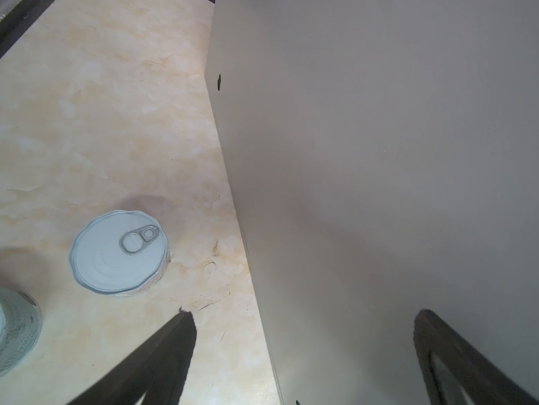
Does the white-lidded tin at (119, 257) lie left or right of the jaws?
Left
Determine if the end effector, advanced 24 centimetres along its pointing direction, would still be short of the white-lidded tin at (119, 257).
No
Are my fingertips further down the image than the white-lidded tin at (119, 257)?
Yes
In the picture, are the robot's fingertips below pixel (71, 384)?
No
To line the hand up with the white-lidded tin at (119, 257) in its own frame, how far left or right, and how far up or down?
Left by 16.8 centimetres, down by 5.9 centimetres
